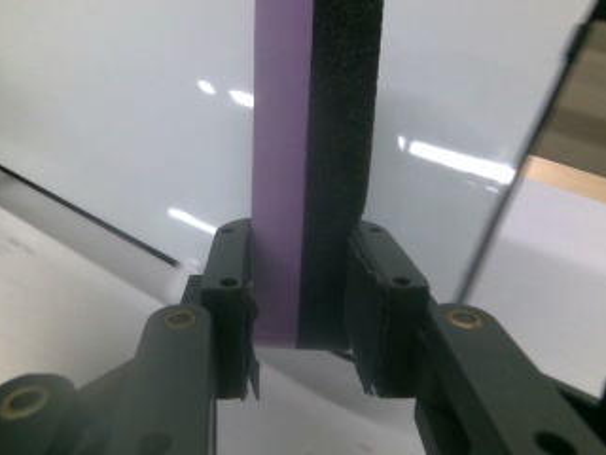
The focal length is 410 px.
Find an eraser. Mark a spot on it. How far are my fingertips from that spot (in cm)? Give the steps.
Where the fingertips would meet: pixel (295, 251), depth ~ 11.2 cm
Eraser: pixel (315, 181), depth ~ 11.4 cm
Forward = object depth - fingertip depth = 11.4 - 11.2 = 0.2 cm
Right of the fingertips ~ 0.6 cm
Down from the fingertips ~ -1.9 cm
Distance = sqrt(forward**2 + right**2 + down**2) = sqrt(0.2**2 + 0.6**2 + (-1.9)**2) = 2.0 cm
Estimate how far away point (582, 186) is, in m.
0.375
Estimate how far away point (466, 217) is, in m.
0.155
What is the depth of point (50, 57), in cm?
23.0
